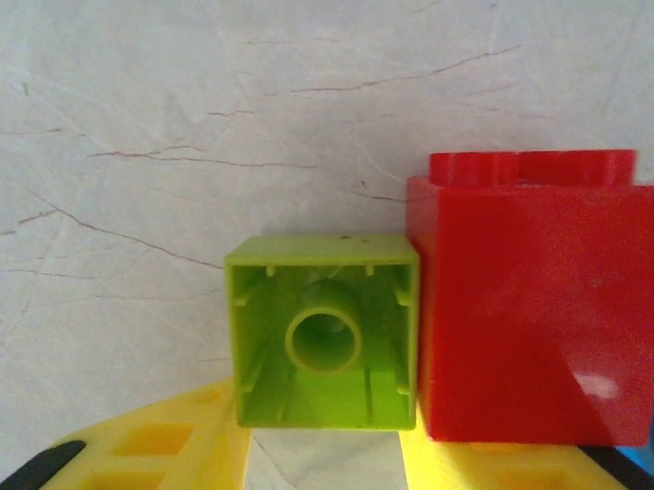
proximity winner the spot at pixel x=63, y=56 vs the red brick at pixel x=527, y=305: red brick at pixel x=527, y=305
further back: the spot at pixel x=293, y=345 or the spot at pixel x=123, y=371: spot at pixel x=123, y=371
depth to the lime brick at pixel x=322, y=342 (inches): 3.0
